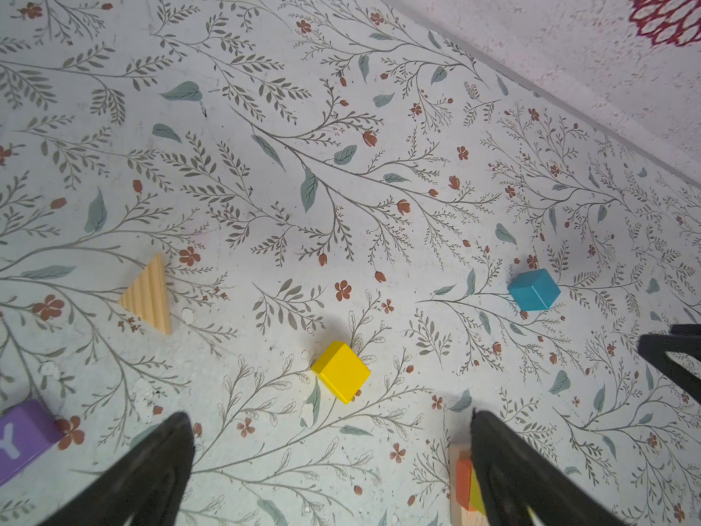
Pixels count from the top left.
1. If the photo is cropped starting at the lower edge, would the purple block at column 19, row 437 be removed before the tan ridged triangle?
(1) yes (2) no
(1) yes
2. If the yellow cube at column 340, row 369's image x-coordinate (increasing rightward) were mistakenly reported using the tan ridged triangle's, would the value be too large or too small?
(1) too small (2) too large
(1) too small
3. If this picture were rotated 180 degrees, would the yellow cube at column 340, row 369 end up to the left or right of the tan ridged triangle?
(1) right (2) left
(2) left
